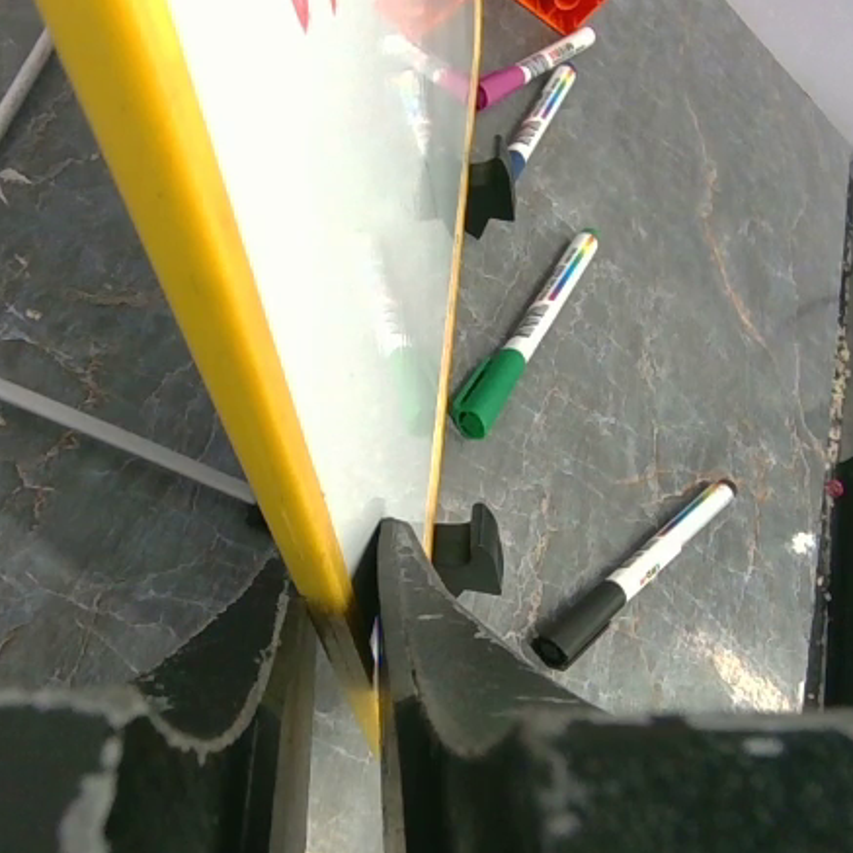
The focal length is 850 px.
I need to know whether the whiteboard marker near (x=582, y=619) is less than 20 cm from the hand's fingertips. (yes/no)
yes
